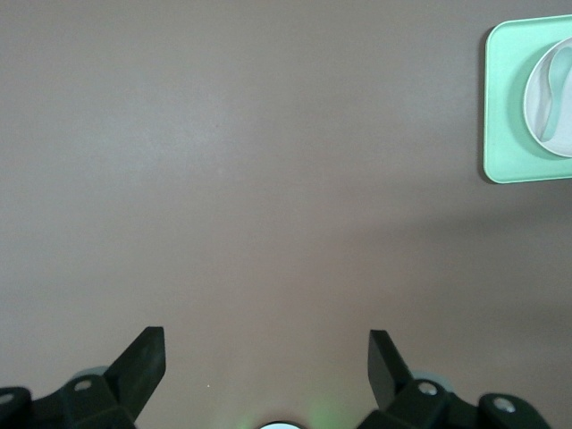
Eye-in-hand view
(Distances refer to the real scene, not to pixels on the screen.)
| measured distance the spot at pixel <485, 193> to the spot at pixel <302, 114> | 35.7 centimeters |
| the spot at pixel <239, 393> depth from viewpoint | 69.0 centimeters |
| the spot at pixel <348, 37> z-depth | 57.7 centimeters |
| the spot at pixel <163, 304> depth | 66.1 centimeters |
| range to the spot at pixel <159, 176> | 61.9 centimeters |
